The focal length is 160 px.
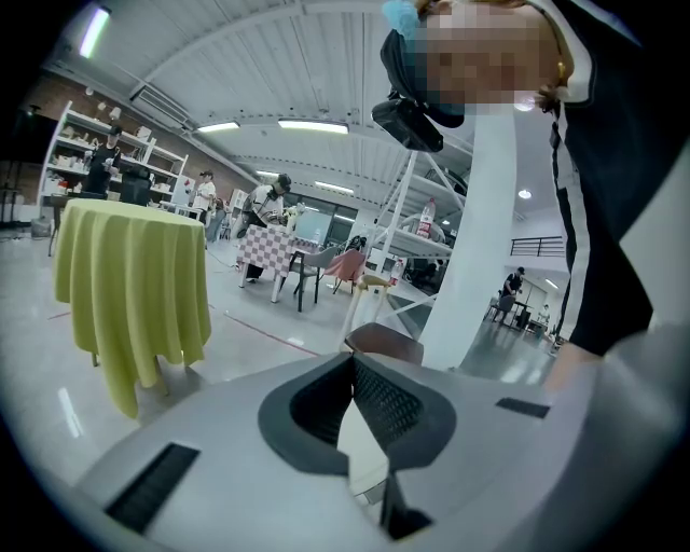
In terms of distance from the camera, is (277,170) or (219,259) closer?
(219,259)

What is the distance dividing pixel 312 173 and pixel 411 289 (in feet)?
14.050

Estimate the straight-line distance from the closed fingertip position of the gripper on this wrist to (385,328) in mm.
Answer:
881

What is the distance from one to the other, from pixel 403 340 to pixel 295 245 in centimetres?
141.1

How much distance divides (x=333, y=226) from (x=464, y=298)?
14.212ft

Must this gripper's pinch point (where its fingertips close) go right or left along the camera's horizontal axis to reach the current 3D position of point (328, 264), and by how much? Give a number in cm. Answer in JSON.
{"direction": "left", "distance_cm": 24.1}

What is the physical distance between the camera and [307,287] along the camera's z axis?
9.001ft

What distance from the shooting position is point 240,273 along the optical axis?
172.0 centimetres

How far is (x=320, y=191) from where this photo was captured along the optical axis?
4.602 metres

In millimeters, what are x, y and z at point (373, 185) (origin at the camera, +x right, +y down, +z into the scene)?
(682, -2407, 4065)

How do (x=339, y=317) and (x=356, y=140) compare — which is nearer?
(x=339, y=317)

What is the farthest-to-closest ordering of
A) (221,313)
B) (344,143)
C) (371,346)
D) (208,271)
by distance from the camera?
(344,143) > (208,271) > (221,313) > (371,346)

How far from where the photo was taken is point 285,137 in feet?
9.336

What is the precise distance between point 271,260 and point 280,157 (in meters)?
4.036

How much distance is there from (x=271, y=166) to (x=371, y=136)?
3478 millimetres

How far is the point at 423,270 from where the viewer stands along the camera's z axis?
3.908 metres

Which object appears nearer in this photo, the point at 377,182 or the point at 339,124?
the point at 339,124

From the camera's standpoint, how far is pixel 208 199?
104.06 inches

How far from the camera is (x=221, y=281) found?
1686 millimetres

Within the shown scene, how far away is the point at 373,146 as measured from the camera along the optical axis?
263.1 cm

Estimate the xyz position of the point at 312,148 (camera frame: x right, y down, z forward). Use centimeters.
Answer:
(-83.9, -292.4, 315.7)

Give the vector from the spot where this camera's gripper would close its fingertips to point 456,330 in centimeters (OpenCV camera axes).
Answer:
(64.5, 28.6, 73.9)

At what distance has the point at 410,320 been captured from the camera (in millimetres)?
1712

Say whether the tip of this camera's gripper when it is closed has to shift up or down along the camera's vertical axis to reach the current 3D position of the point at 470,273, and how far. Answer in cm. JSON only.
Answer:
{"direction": "up", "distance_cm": 6.0}

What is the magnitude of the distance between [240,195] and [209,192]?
2.280 metres

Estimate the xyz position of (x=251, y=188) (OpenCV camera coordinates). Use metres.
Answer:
(-3.366, -3.016, 4.787)

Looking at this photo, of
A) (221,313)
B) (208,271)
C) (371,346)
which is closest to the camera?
(371,346)
